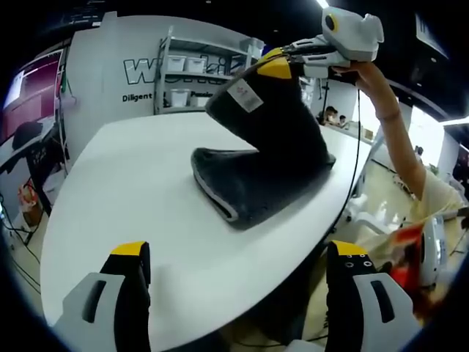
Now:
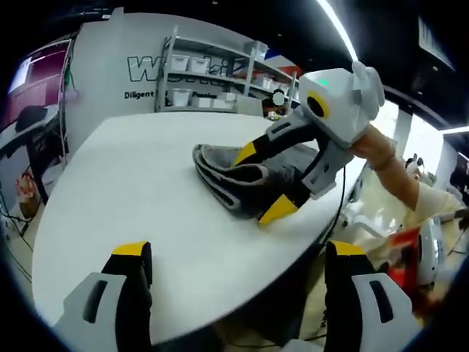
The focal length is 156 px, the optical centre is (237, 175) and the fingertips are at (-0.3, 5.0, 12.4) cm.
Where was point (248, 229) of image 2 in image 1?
[249, 234]
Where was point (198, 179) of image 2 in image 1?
[197, 186]
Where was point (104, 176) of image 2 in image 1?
[103, 186]
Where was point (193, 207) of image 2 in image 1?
[192, 215]
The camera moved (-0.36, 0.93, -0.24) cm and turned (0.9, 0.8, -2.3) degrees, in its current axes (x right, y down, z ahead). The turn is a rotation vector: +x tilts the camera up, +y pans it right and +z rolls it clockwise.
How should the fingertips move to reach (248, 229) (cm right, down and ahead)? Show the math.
Same point in image 1: (249, 234)
Lens distortion: small
Corrected for the turn = (249, 234) rotated by (-0.9, -0.8, 2.3) degrees = (244, 237)
Shift in y = 237 - 229 = 8 px, too small to triangulate
Estimated depth ~ 16.7 cm
Right of the camera ~ 1.3 cm
Down from the camera ~ 6.0 cm
From the fingertips = (right, down, depth) - fingertips = (1.3, 6.0, 16.7) - (-0.3, 5.0, 12.4) = (1.6, 1.0, 4.3) cm
Between the fingers? no
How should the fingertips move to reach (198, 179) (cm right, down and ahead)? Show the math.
Same point in image 1: (197, 186)
Lens distortion: small
Corrected for the turn = (197, 186) rotated by (-0.9, -0.8, 2.3) degrees = (194, 187)
Shift in y = 187 - 179 = 8 px, too small to triangulate
Estimated depth ~ 24.5 cm
Right of the camera = (x - centre x) * depth / focal length = (198 - 237) * 24.5 / 156 = -6.1 cm
Down from the camera = (y - centre y) * depth / focal length = (179 - 175) * 24.5 / 156 = 0.6 cm
From the fingertips = (right, down, depth) - fingertips = (-6.1, 0.6, 24.5) - (-0.3, 5.0, 12.4) = (-5.8, -4.4, 12.1) cm
Between the fingers? no
